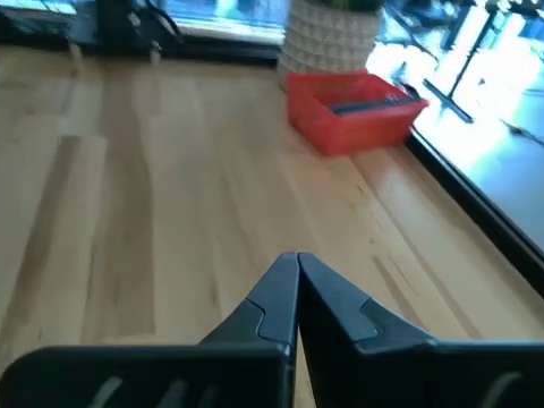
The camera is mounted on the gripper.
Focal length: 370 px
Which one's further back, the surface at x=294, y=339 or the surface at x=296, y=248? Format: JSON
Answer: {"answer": "surface at x=296, y=248"}
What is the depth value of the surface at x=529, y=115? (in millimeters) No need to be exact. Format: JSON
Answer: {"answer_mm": 3166}
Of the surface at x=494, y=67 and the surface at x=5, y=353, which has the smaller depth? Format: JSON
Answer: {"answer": "surface at x=5, y=353"}
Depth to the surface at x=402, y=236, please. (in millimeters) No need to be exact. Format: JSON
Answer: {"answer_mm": 347}
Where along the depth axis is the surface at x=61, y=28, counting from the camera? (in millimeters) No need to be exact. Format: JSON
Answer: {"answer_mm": 511}
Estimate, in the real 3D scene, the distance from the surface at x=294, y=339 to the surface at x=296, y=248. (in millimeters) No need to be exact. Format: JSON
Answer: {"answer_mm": 246}
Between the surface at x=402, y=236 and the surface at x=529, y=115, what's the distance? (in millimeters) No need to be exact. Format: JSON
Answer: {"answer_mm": 3594}
